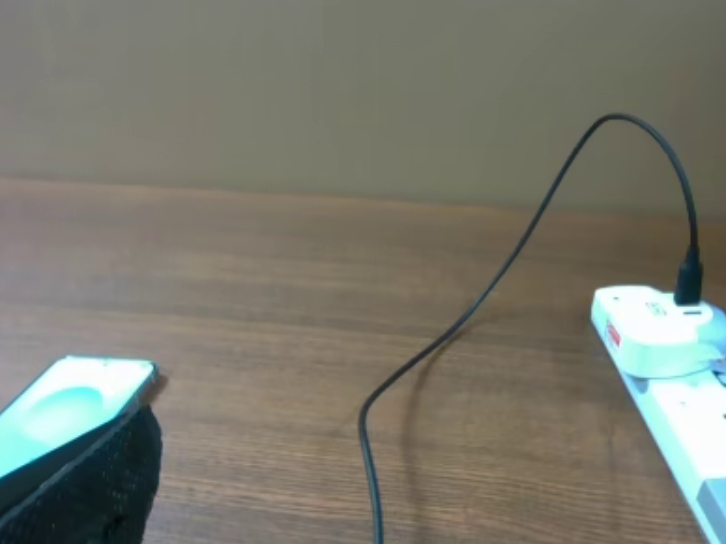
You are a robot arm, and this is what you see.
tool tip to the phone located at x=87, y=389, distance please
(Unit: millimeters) roughly 348 mm
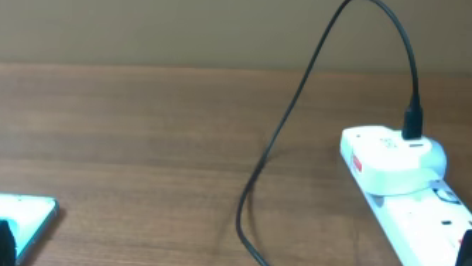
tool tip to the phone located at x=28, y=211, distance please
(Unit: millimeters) roughly 325 mm
